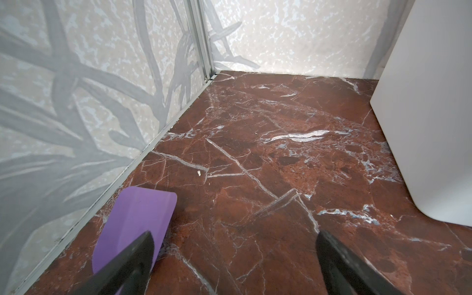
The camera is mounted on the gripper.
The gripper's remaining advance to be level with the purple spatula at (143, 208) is 7 cm.
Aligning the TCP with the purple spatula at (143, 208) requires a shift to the left.
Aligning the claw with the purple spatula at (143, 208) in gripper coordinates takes 10 cm left and 5 cm down.
